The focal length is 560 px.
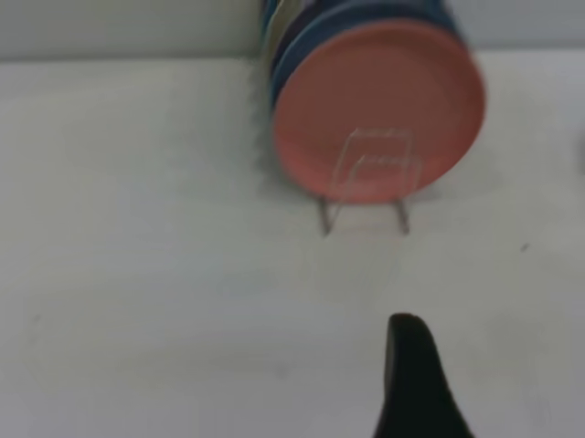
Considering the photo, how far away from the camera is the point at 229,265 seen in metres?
0.536

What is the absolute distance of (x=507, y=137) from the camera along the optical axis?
0.678 m

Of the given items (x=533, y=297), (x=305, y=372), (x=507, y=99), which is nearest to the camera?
(x=305, y=372)

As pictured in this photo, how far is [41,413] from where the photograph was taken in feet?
1.447

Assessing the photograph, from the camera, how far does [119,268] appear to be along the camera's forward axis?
523mm

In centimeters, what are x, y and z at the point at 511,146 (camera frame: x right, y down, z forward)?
(25.2, -9.4, 66.9)

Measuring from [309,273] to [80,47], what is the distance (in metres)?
0.423

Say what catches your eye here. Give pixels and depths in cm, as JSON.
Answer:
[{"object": "plate rack", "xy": [403, 218], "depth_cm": 58.9}]

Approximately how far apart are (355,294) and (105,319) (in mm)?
226

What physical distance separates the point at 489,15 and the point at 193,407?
2.107 ft

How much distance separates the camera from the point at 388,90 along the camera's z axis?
52.2 centimetres

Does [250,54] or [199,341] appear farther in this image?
[250,54]

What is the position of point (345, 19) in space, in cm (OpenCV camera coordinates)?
(3.9, -17.5, 47.6)

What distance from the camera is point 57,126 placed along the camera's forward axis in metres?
0.621

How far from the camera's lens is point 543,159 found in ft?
2.170

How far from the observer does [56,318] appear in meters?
0.488

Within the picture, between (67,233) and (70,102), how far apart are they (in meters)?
0.186

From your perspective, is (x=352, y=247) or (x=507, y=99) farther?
(x=507, y=99)
